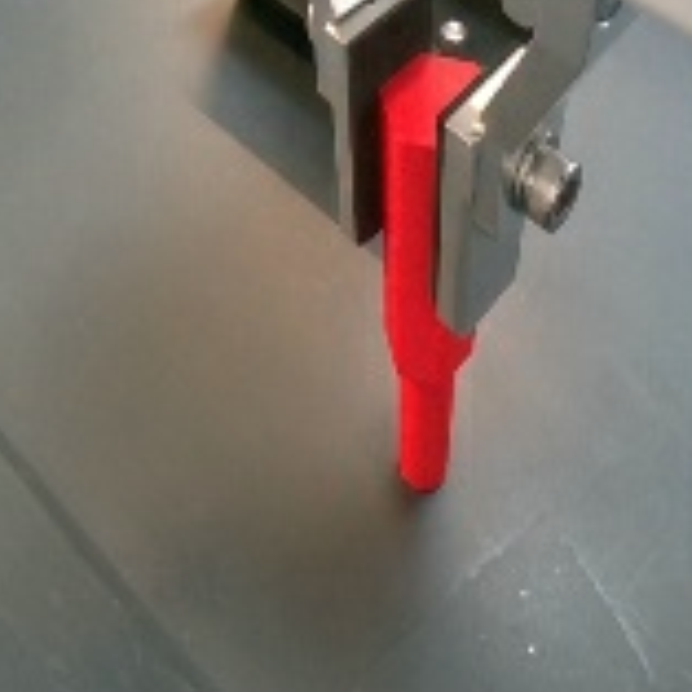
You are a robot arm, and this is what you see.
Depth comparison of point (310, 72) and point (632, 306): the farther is point (310, 72).
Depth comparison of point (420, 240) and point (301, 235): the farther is point (301, 235).
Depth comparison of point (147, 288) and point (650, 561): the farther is point (147, 288).
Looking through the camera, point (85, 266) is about 10 inches away.
